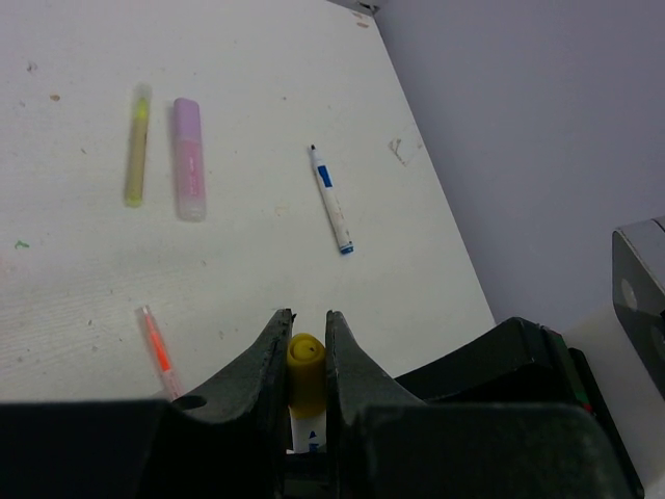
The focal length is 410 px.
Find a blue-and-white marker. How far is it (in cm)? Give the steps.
Pixel: (333, 199)
Opposite edges: (312, 144), (348, 253)
Apparent size = √((348 − 312)² + (253 − 144)²) = 115 px
Real size ≈ 14.1 cm
Distance from the camera = focal length × real size / apparent size = 410 × 14.1 / 115 = 50.3 cm
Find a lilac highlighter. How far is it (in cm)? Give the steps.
Pixel: (187, 159)
Opposite edges: (184, 97), (191, 222)
Apparent size = √((191 − 184)² + (222 − 97)²) = 125 px
Real size ≈ 12.0 cm
Distance from the camera = focal length × real size / apparent size = 410 × 12.0 / 125 = 39.4 cm
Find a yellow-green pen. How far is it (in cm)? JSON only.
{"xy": [136, 146], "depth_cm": 34.4}
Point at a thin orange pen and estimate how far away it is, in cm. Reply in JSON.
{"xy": [156, 348], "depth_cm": 30.7}
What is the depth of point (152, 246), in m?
0.334
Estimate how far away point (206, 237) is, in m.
0.369
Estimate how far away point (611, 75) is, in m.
0.550
